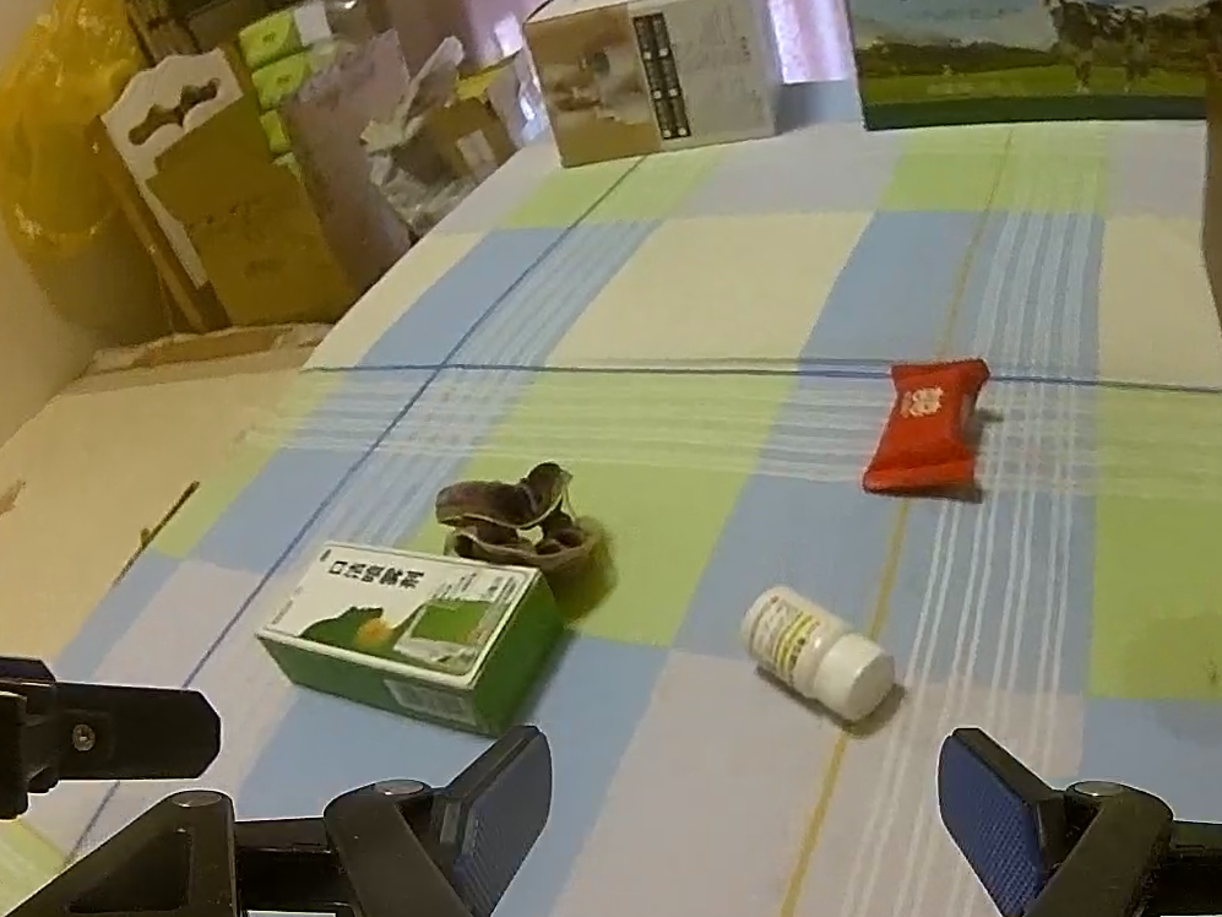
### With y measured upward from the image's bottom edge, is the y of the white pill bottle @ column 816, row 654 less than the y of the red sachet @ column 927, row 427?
yes

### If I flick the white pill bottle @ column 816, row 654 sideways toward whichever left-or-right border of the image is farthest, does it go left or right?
left

